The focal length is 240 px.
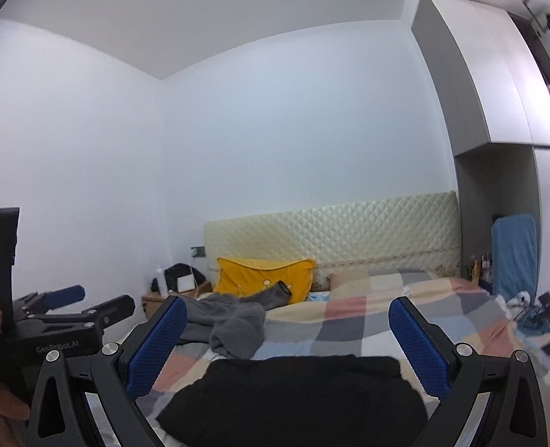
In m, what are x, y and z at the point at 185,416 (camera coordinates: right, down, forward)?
(-0.201, 0.418, 0.370)

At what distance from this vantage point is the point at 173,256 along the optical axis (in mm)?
1940

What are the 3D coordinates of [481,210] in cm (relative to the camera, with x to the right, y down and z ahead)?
(132.7, -9.3, 112.1)

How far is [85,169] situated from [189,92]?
3.688 ft

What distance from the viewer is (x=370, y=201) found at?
4.453ft

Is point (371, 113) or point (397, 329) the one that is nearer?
point (397, 329)

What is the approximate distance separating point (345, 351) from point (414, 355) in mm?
759

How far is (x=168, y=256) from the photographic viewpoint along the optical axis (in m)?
1.935

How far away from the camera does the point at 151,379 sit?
7.3 centimetres

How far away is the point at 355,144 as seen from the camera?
1437 millimetres

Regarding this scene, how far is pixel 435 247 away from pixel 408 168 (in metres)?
0.528

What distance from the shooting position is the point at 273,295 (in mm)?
1239

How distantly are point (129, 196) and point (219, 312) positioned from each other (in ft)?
3.858

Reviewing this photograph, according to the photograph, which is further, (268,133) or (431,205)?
(268,133)

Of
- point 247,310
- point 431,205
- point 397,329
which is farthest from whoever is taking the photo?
point 431,205

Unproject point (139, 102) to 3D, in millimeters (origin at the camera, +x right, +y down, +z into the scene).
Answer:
(-1197, -1052, 1664)

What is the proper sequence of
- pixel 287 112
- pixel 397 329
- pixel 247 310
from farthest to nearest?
pixel 287 112
pixel 247 310
pixel 397 329

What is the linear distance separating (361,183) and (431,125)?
66.3cm

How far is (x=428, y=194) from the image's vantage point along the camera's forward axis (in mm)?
1242

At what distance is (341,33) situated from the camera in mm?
1377

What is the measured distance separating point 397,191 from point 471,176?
0.537m

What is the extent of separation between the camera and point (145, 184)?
176.5cm

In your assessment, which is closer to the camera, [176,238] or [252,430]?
[252,430]
